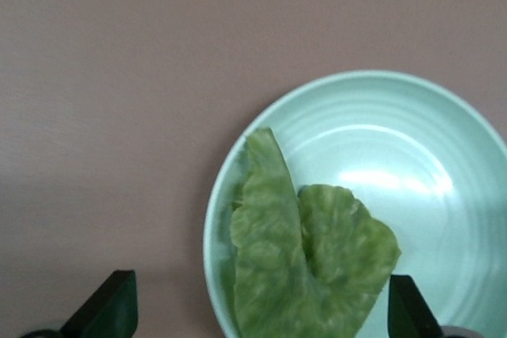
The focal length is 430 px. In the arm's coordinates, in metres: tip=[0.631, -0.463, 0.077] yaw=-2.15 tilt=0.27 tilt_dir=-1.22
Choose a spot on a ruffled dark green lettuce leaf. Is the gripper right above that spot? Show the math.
Ruffled dark green lettuce leaf: pixel (302, 270)
Where the gripper would land: (252, 267)
Gap right in the picture ≈ 0.027 m
Gap up in the picture ≈ -0.003 m
Picture right, in the arm's axes = (cos(yaw), sin(yaw)) = (cos(-2.15), sin(-2.15)) = (-0.547, -0.837)
Picture up, in the arm's axes = (-sin(yaw), cos(yaw)) = (0.837, -0.547)
Move = gap right × picture right + gap up × picture up = 0.027 × (-0.547, -0.837) + (-0.003) × (0.837, -0.547) = (-0.017, -0.021) m
New position = tip + move = (0.631, -0.463) + (-0.017, -0.021) = (0.614, -0.484) m
Length of the move = √((-0.017)² + (-0.021)²) = 0.027 m
Lined up (within 0.02 m)? 0.027 ≥ 0.02, so no
